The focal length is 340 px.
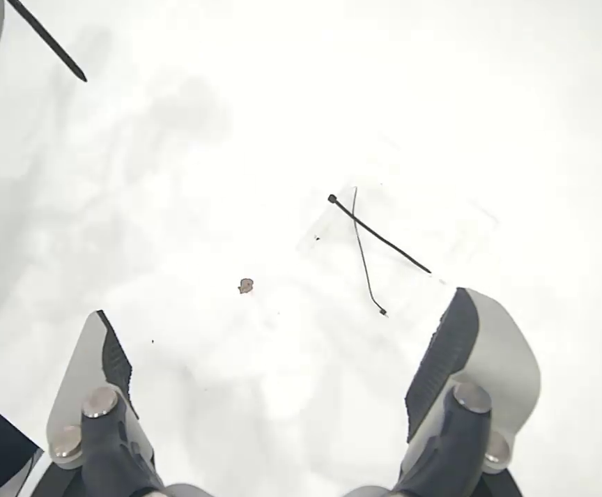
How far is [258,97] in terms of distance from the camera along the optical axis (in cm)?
28.7

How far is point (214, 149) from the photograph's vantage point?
0.945ft

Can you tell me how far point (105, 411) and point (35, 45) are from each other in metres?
0.396

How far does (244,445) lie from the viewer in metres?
0.261

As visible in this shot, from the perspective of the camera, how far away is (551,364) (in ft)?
0.790

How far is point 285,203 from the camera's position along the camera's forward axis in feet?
0.909

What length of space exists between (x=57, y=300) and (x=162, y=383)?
12.5 centimetres

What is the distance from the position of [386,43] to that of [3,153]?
35.9cm

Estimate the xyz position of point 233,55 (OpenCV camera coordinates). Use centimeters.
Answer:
(-5.9, -16.0, 29.2)

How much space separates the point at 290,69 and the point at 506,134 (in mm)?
176

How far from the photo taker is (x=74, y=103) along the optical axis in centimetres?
30.5

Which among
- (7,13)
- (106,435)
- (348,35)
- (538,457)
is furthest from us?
(7,13)

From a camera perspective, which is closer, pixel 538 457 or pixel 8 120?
pixel 538 457

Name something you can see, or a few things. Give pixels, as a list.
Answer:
- clear plastic sheet [453,235]

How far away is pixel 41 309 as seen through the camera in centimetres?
29.2

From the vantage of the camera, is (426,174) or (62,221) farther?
(62,221)

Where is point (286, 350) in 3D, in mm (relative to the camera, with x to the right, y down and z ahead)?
(-14, 86, 265)

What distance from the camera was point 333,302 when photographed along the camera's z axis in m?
0.265
